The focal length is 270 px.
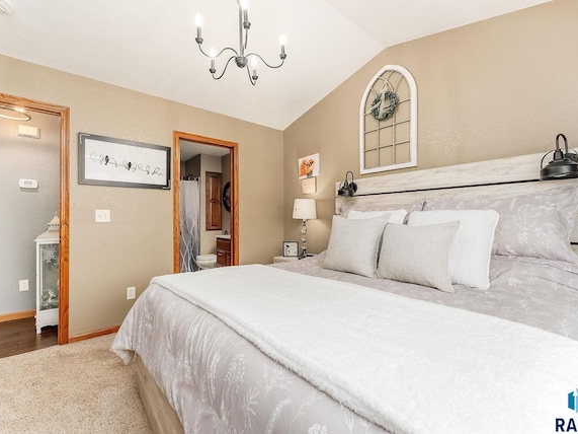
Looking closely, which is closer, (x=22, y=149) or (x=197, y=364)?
(x=197, y=364)

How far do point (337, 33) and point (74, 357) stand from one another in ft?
11.7

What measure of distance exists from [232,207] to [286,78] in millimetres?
1650

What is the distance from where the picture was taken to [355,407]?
527 millimetres

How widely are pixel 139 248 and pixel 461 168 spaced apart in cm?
305

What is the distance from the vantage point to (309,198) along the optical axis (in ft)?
12.1

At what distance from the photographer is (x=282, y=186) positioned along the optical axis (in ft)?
13.3

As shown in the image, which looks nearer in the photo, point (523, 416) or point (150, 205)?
point (523, 416)

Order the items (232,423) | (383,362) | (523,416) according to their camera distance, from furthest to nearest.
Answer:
(232,423) > (383,362) > (523,416)

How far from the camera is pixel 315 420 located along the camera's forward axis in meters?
0.55

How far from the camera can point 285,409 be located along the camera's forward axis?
61 centimetres

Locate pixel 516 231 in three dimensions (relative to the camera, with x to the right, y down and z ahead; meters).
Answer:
(1.29, 0.08, 1.63)

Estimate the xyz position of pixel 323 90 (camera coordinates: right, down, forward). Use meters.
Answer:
(0.41, -1.53, 3.35)

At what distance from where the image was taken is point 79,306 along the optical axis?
242 cm

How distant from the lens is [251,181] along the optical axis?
3700 mm

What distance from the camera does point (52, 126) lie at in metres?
3.21

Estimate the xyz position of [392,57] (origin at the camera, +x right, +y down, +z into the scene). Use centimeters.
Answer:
(101, -158, 277)

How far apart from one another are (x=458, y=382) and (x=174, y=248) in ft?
9.61

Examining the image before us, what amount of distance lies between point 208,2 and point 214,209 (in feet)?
12.5

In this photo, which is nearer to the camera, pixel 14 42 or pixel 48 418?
pixel 48 418

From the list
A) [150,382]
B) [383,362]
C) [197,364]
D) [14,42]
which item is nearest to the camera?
[383,362]

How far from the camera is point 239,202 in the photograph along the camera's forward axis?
141 inches

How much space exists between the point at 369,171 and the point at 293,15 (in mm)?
1595
